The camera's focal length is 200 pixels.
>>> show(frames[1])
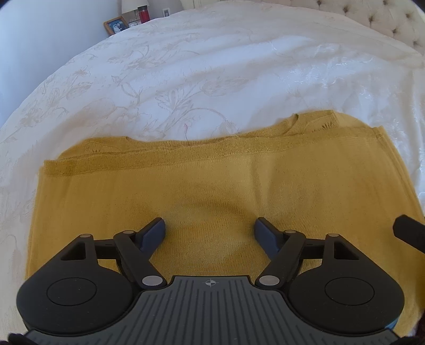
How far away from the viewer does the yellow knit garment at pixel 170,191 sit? 14 cm
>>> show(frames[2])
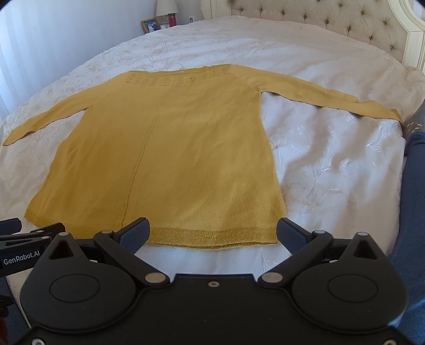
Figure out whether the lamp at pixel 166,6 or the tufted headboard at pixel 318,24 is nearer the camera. The tufted headboard
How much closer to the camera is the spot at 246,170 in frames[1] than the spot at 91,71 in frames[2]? 43 cm
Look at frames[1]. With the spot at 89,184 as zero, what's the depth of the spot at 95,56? 21 cm
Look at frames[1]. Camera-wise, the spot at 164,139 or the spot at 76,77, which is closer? The spot at 164,139
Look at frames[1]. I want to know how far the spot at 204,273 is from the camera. 11 cm
